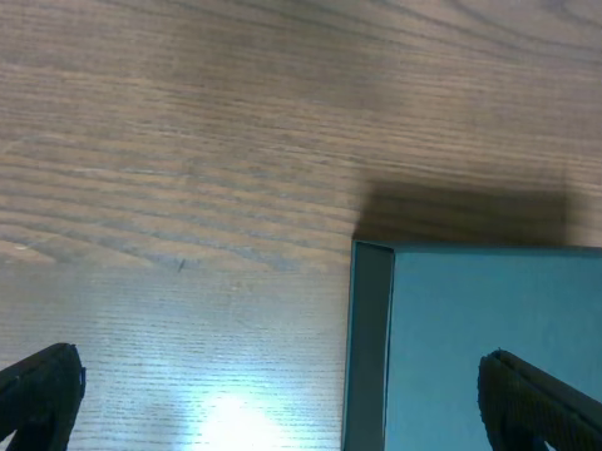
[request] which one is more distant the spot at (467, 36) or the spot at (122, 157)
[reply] The spot at (467, 36).
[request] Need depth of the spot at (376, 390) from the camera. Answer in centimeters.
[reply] Approximately 26.5 centimetres.
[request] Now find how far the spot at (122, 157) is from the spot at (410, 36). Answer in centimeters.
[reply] Approximately 25.2 centimetres.
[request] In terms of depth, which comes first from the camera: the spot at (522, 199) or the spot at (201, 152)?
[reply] The spot at (201, 152).
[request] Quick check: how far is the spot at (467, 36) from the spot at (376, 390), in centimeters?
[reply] Approximately 29.7 centimetres.
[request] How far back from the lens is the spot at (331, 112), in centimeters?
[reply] Approximately 33.0 centimetres.
